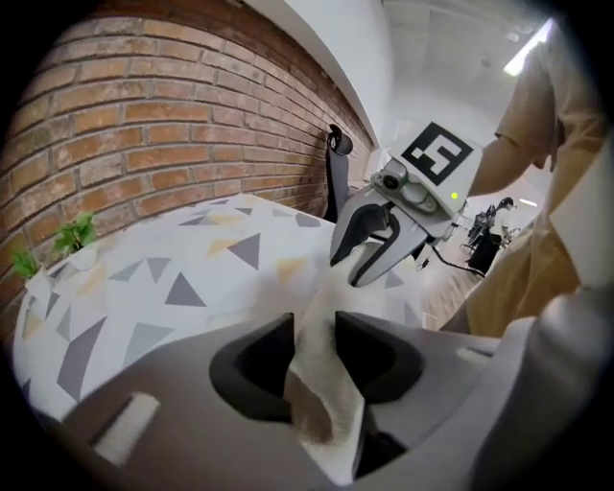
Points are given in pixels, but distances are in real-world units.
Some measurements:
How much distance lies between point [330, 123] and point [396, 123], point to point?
197.4 cm
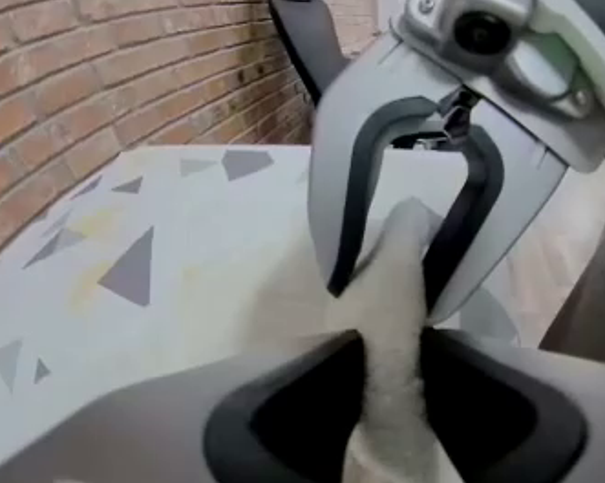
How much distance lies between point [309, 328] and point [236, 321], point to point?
5.0 cm
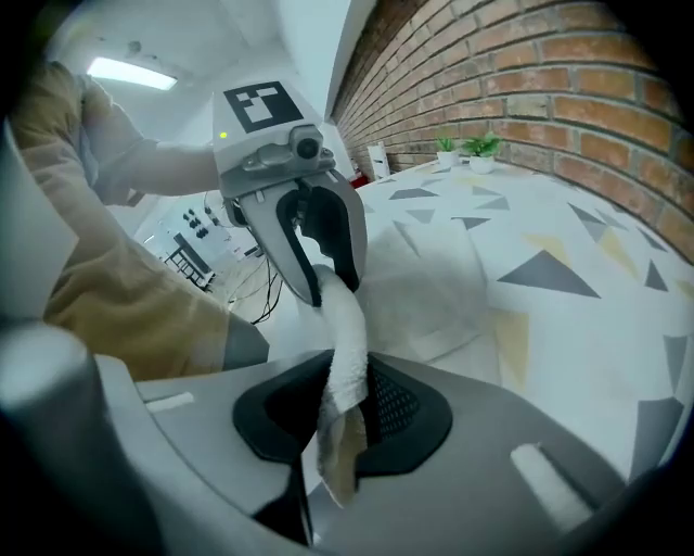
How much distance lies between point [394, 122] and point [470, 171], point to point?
64.6 cm
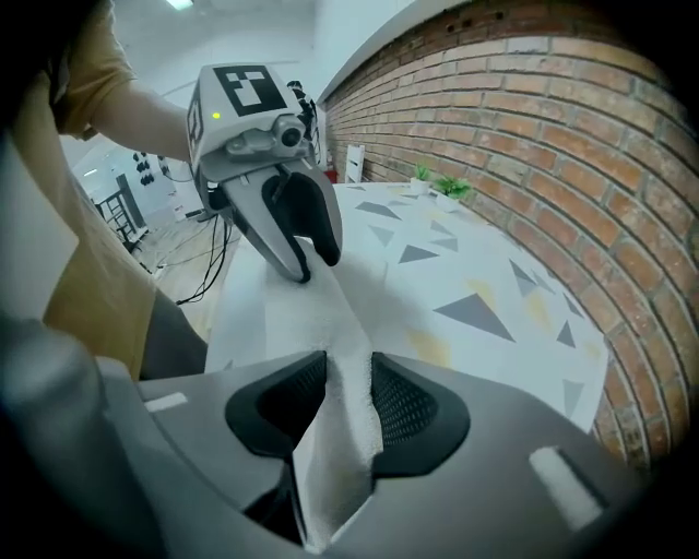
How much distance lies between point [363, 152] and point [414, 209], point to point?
77.7 cm
